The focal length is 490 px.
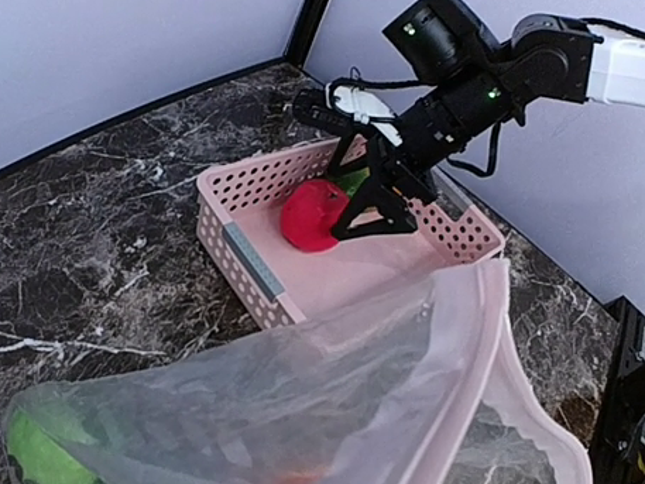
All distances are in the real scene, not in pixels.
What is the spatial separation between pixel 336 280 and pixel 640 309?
57.0 centimetres

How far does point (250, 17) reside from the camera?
697 mm

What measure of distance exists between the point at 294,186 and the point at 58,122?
300 millimetres

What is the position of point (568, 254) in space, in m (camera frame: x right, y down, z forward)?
(0.418, 0.018, 0.753)

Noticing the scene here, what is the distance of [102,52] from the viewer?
1.663 ft

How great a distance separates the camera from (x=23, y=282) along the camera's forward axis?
0.388 meters

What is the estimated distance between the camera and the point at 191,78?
2.237 ft

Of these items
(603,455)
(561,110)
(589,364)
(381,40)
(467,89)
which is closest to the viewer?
(467,89)

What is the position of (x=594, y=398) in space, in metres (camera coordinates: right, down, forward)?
(0.360, 0.200, 0.544)

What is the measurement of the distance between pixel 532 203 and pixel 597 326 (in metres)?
0.228

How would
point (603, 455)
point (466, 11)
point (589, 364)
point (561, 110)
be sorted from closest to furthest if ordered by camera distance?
1. point (466, 11)
2. point (603, 455)
3. point (589, 364)
4. point (561, 110)

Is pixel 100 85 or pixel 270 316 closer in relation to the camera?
pixel 270 316

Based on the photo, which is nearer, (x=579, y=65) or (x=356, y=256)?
(x=579, y=65)

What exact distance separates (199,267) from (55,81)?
27.8cm

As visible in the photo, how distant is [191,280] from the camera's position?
0.458 metres

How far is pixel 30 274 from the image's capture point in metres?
0.397

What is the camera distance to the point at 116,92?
569 millimetres

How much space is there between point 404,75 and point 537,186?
0.286m

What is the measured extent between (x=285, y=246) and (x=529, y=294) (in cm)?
34.8

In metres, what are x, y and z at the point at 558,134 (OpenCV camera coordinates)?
(0.364, -0.167, 0.678)

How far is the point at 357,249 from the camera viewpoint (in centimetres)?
55.7

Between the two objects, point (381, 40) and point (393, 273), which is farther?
point (381, 40)

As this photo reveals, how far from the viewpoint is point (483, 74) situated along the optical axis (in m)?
0.372
